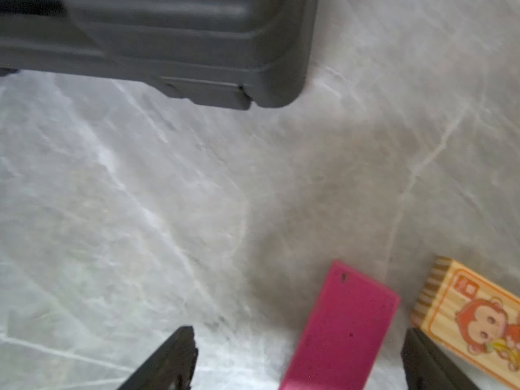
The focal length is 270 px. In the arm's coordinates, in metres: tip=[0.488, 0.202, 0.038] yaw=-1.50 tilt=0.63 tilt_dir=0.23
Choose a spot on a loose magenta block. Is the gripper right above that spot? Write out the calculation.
Loose magenta block: at (336, 348)
Spot straight below the gripper: (303, 332)
Gap right in the image ≈ 0.013 m
Gap up in the image ≈ -0.005 m
Image right, in the arm's axes = (cos(yaw), sin(yaw)) = (cos(-1.50), sin(-1.50)) = (0.071, -0.997)
Image up, in the arm's axes = (-sin(yaw), cos(yaw)) = (0.997, 0.071)
Move = gap right × image right + gap up × image up = 0.013 × (0.071, -0.997) + (-0.005) × (0.997, 0.071) = (-0.004, -0.013) m
Goal = tip + move = (0.488, 0.202) + (-0.004, -0.013) = (0.484, 0.189) m
Length of the move = √((-0.004)² + (-0.013)²) = 0.014 m
Lined up (within 0.02 m)? 0.014 < 0.02, so yes
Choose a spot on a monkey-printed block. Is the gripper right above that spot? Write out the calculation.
Monkey-printed block: at (508, 345)
Spot straight below the gripper: (303, 332)
Gap right in the image ≈ 0.076 m
Gap up in the image ≈ -0.001 m
Image right, in the arm's axes = (cos(yaw), sin(yaw)) = (cos(-1.50), sin(-1.50)) = (0.071, -0.997)
Image up, in the arm's axes = (-sin(yaw), cos(yaw)) = (0.997, 0.071)
Move = gap right × image right + gap up × image up = 0.076 × (0.071, -0.997) + (-0.001) × (0.997, 0.071) = (0.004, -0.076) m
Goal = tip + move = (0.488, 0.202) + (0.004, -0.076) = (0.492, 0.126) m
Length of the move = √(0.004² + (-0.076)²) = 0.076 m
Lined up (within 0.02 m)? 0.076 ≥ 0.02, so no
